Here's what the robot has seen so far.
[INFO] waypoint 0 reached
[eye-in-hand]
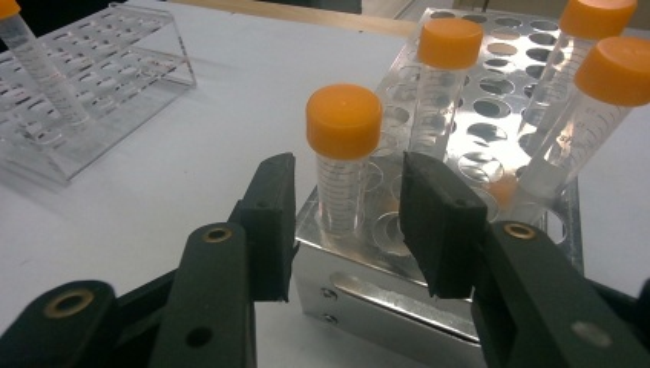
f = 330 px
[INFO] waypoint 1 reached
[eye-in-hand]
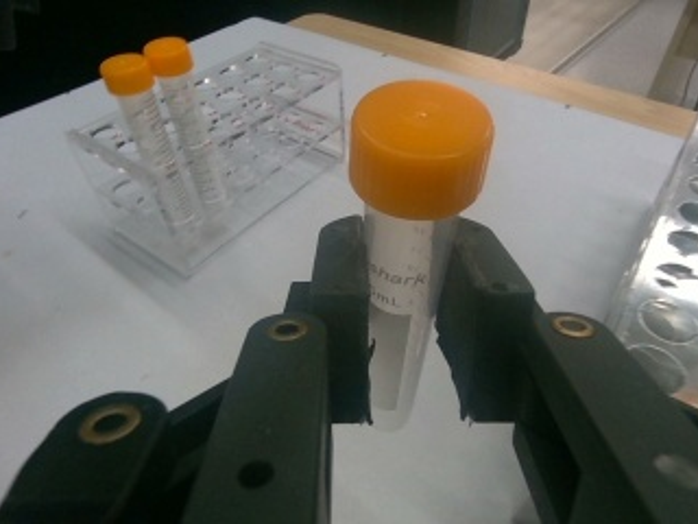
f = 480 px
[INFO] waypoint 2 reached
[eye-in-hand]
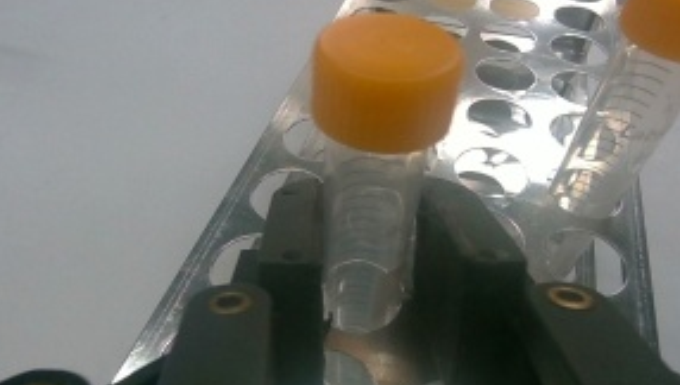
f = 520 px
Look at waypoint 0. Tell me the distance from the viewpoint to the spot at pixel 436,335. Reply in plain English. Judging by eye, the spot at pixel 436,335 is 5.2 inches from the camera.
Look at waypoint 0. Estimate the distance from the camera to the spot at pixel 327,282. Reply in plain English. The estimated depth of the spot at pixel 327,282 from the camera is 5.5 inches.
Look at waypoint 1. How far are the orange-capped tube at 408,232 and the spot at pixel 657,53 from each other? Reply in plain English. The 3D distance between the orange-capped tube at 408,232 and the spot at pixel 657,53 comes to 103.1 inches.
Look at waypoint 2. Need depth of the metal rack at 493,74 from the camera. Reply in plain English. The camera sees the metal rack at 493,74 at a depth of 6.6 inches.
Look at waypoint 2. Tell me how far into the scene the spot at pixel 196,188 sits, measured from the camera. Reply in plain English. The camera is separated from the spot at pixel 196,188 by 9.1 inches.
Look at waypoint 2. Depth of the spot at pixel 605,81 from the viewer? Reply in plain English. The photo places the spot at pixel 605,81 at a depth of 4.2 inches.
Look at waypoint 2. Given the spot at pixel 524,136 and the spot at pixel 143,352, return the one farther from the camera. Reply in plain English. For the spot at pixel 524,136 versus the spot at pixel 143,352, the deeper object is the spot at pixel 524,136.
